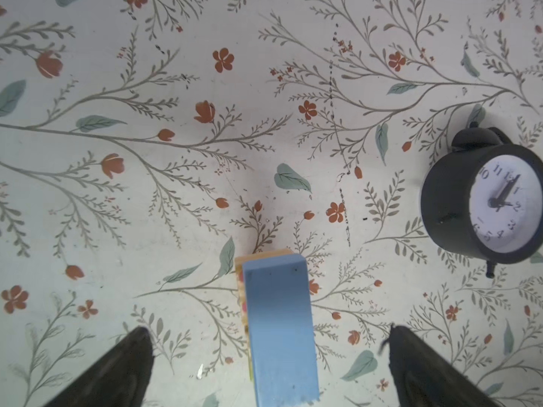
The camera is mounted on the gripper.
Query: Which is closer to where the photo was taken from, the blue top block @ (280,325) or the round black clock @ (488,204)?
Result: the blue top block
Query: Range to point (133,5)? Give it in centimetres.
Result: roughly 18.0 centimetres
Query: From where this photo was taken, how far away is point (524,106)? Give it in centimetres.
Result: roughly 23.7 centimetres
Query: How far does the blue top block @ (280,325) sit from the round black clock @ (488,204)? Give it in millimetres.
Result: roughly 198 millimetres
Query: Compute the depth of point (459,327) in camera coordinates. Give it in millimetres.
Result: roughly 234 millimetres
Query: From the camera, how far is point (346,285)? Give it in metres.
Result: roughly 0.214 metres
